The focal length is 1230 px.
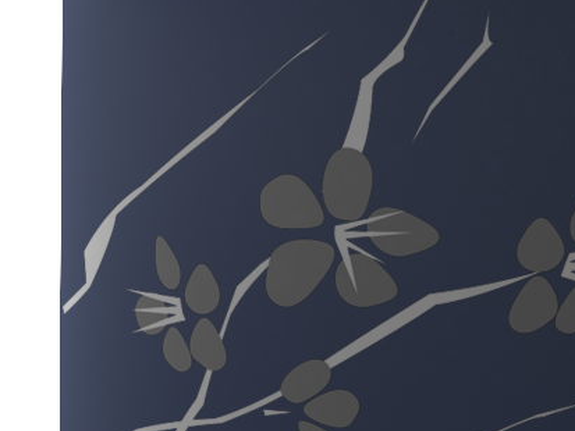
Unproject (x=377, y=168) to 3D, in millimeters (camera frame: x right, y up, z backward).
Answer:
(368, 189, -5030)

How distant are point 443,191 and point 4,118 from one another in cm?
207

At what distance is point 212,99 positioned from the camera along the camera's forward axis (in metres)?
5.34

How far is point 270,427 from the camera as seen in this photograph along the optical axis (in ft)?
16.7

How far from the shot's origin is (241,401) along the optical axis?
5142 millimetres

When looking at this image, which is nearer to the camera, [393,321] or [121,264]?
[393,321]

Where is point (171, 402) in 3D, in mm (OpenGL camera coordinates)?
(-485, -792, -5263)

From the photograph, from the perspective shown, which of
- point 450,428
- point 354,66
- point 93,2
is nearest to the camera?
point 450,428

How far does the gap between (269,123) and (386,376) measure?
1170 mm

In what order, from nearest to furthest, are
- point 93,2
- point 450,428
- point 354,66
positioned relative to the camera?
point 450,428
point 354,66
point 93,2

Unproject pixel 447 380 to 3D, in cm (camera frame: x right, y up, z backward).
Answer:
(63, -65, -483)

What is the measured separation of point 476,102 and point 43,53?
2.21 meters

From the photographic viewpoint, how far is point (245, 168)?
17.2ft

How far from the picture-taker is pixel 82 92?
5.57 meters

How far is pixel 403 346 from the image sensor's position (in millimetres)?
4908

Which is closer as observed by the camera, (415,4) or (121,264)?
(415,4)

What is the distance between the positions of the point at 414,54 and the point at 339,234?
2.58ft

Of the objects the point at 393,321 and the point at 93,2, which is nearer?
the point at 393,321

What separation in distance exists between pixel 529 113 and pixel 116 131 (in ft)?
5.94

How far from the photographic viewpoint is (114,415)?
5.36 meters

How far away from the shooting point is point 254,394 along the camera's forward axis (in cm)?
512

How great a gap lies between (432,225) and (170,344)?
124 cm

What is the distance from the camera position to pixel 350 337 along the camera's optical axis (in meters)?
5.00
